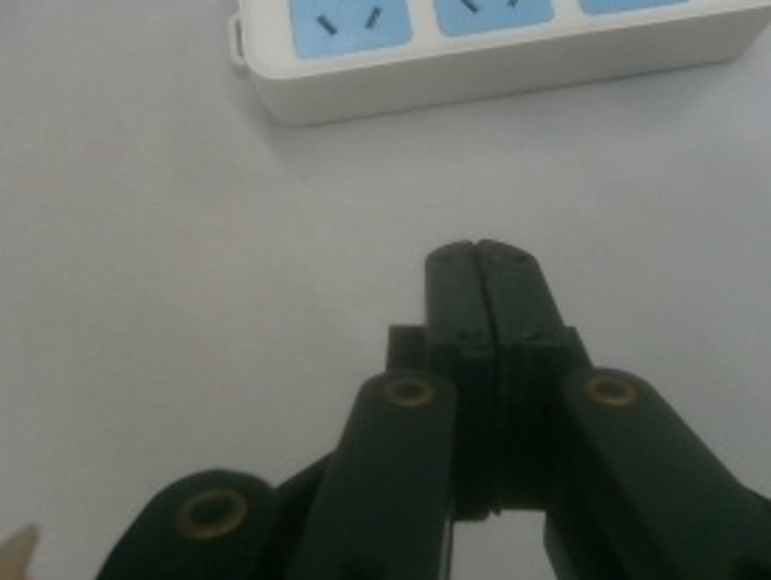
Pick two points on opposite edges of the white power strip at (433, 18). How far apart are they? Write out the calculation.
True size: about 16.3 cm
Endpoints: (234, 18), (769, 18)
Apparent size = 769 - 234 = 535 px
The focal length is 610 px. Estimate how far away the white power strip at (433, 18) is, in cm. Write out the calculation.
Distance = focal length * true size / apparent size = 610 * 16.3 / 535 = 18.6 cm
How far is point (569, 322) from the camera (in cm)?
18.4
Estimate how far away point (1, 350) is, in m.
0.180
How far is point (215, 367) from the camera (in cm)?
17.9
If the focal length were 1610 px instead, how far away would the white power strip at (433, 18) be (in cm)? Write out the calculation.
Distance = focal length * true size / apparent size = 1610 * 16.3 / 535 = 49.1 cm
